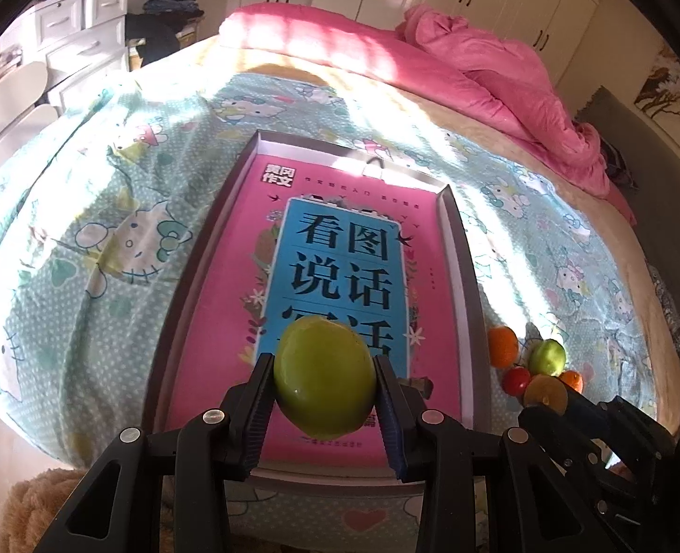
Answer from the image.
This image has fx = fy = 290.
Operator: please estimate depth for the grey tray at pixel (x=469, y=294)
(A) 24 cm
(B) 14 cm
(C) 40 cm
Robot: A
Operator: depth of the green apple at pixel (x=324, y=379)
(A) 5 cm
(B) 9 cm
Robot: B
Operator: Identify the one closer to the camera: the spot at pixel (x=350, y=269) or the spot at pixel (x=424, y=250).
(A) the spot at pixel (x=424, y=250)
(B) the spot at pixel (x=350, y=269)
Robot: B
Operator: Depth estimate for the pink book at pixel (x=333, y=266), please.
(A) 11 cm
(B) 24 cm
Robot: B
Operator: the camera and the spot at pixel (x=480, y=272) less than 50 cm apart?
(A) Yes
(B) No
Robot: A
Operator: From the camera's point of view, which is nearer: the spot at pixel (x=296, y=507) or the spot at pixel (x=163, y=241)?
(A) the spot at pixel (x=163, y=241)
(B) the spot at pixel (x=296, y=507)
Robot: B
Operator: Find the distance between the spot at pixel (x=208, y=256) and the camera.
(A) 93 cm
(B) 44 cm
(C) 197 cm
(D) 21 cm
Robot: D
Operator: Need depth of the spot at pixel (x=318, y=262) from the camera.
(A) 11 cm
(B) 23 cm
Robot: B
